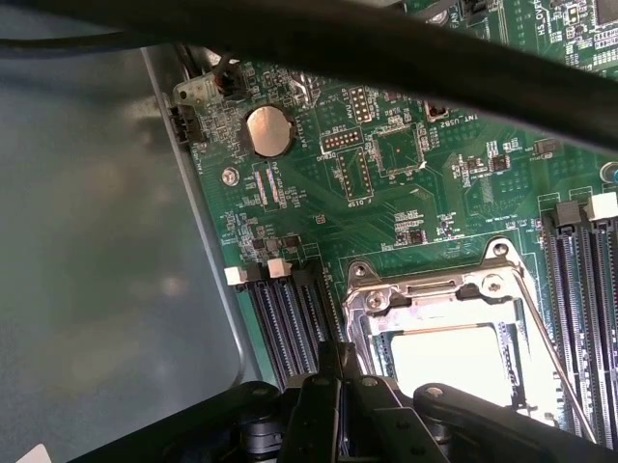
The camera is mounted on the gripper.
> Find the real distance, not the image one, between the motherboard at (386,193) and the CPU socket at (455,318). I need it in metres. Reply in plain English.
My estimate is 0.057 meters.
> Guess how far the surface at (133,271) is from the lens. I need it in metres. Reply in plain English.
Around 0.132 meters.
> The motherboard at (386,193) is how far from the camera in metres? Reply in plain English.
Maybe 0.153 meters.
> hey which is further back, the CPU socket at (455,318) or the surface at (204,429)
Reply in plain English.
The CPU socket at (455,318) sits farther back.
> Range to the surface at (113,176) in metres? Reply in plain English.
I'd say 0.131 meters.
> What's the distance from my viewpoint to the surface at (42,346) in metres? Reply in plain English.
Its depth is about 0.098 meters.
